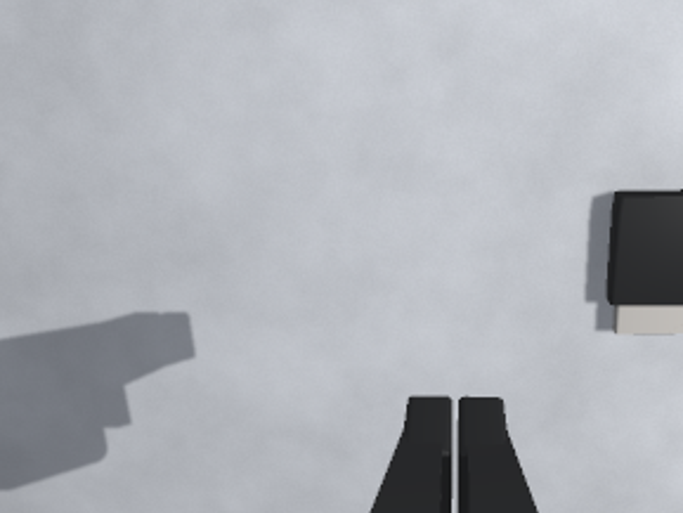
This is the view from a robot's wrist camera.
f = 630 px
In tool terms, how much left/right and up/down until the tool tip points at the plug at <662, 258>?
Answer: 71 mm right, then 1 mm up
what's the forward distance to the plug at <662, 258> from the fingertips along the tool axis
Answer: 101 mm
